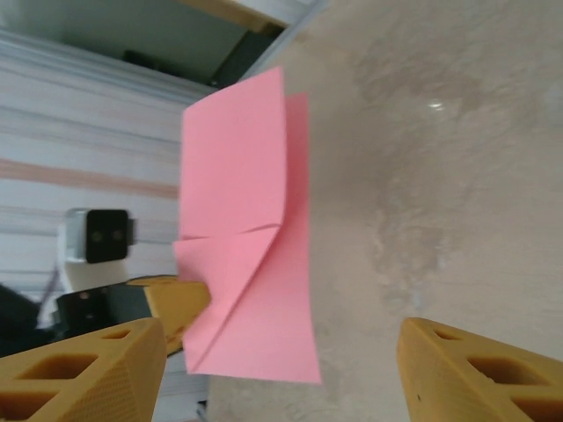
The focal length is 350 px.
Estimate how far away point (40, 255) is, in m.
0.667
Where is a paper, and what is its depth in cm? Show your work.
Position in the image: (243, 243)
Endpoints: (236, 84), (250, 377)
Size in pixels = √((250 - 236)² + (377 - 84)²) = 293 px
Real size ≈ 19.4 cm
Distance = focal length · real size / size in pixels = 350 · 19.4 / 293 = 23.2 cm
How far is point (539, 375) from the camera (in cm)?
6.4
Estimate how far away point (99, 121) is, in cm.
73.2
